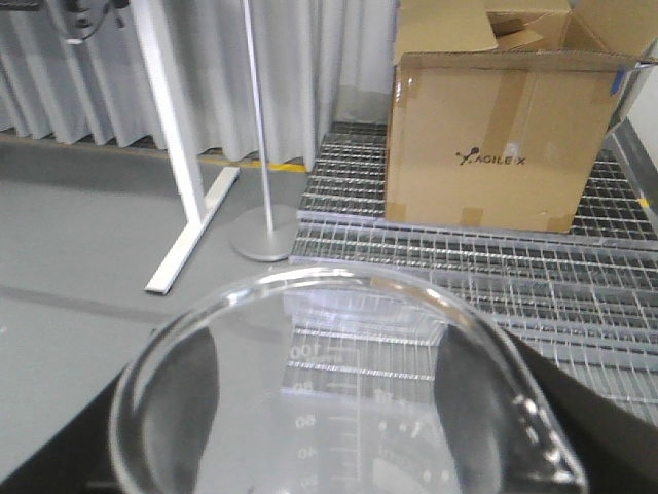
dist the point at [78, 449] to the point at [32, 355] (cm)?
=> 151.0 cm.
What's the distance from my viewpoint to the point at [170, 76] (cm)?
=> 139.7 cm.
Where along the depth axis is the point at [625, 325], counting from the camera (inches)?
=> 49.2 in.
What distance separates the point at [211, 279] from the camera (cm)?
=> 156.6 cm.
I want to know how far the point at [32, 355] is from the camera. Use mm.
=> 1358 mm.
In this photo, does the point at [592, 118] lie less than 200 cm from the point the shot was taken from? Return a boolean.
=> True
